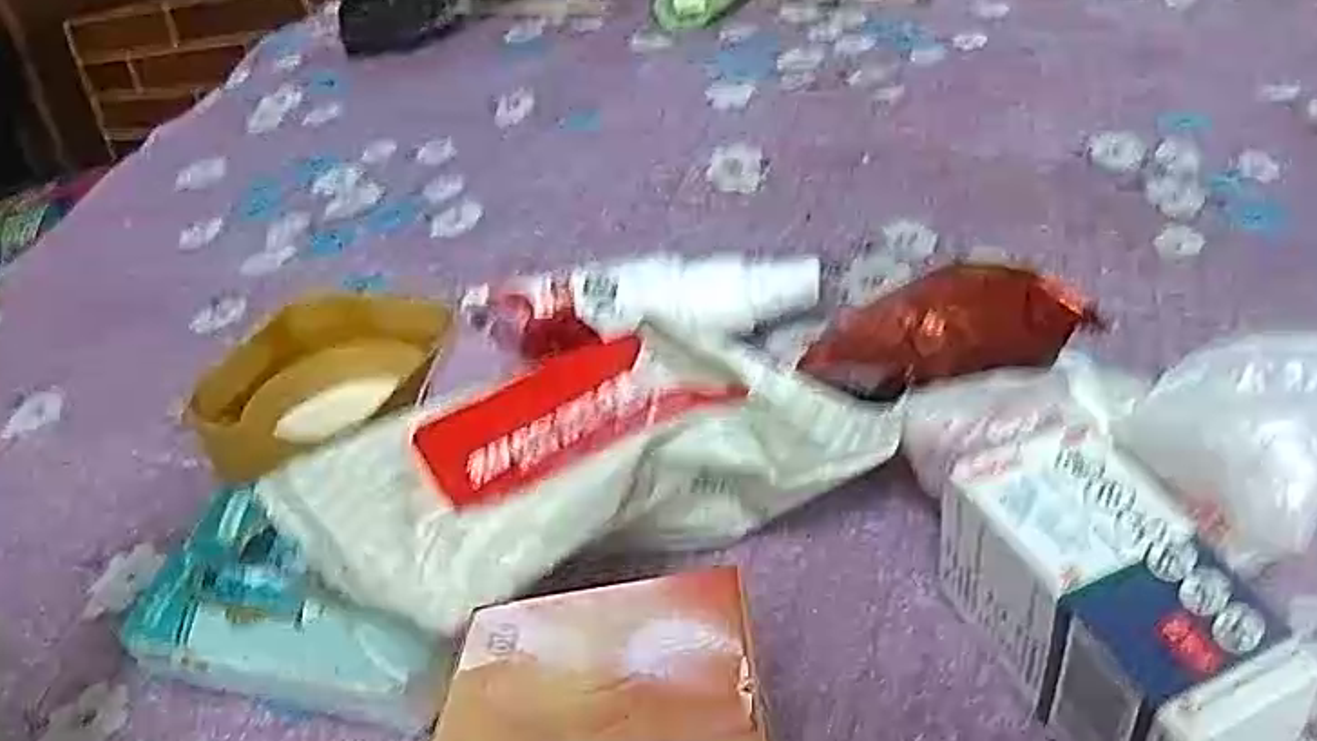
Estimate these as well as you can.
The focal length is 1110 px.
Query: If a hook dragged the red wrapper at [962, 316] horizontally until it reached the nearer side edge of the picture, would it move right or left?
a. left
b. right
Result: b.
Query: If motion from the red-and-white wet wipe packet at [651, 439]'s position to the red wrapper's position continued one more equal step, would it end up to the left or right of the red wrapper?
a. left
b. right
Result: b.
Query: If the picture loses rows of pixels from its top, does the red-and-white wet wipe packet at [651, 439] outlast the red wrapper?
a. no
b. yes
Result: b.
